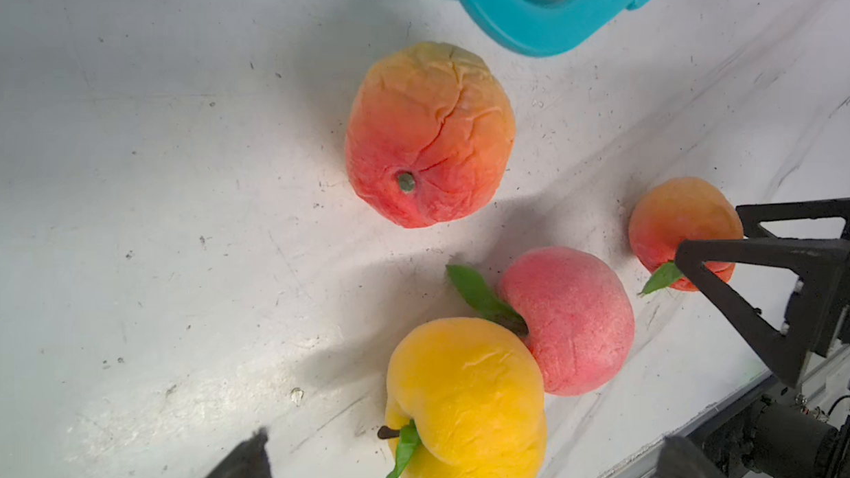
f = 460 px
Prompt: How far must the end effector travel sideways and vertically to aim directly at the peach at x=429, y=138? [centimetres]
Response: 0.6 cm left / 3.1 cm up

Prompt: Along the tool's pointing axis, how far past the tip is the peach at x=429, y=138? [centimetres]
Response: ~9.3 cm

